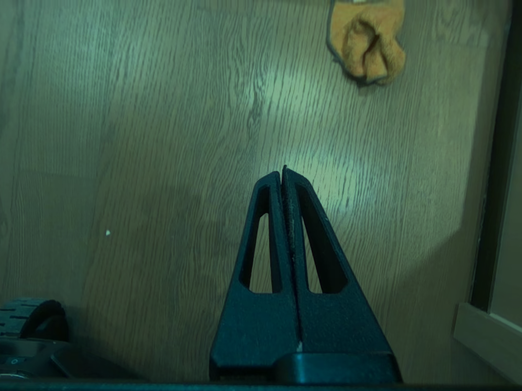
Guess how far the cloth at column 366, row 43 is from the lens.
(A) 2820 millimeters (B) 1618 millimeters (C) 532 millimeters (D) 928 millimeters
C
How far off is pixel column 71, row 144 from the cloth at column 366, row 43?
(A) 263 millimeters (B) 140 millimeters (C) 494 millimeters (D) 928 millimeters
C
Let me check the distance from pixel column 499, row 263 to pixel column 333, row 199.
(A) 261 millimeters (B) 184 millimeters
A
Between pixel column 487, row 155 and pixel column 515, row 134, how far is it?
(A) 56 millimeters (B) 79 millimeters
A
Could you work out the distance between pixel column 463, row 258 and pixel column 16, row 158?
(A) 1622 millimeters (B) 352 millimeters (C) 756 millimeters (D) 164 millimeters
C
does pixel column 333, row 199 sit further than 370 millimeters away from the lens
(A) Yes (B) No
A
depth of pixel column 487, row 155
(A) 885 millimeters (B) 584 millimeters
B
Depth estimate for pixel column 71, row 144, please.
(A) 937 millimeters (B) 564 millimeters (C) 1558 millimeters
B
